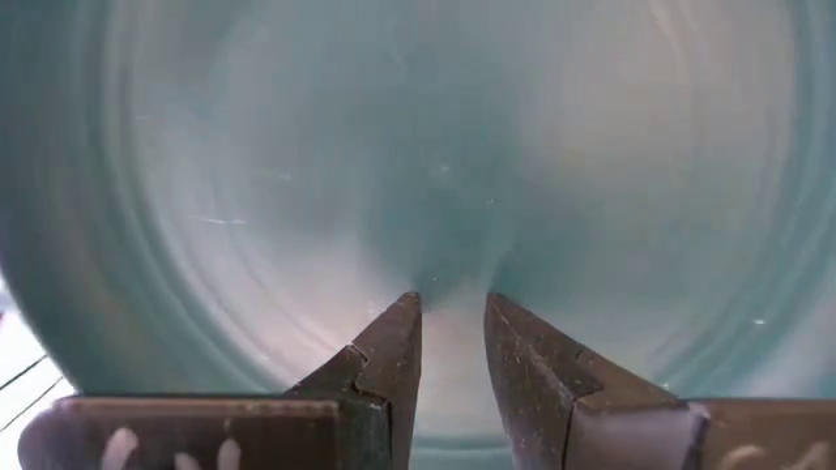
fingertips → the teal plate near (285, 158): 5.9 cm.
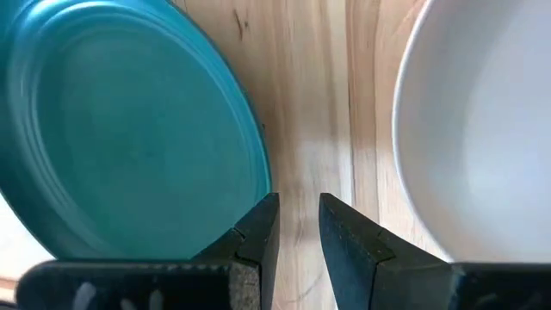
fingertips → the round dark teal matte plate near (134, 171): 12.8 cm.
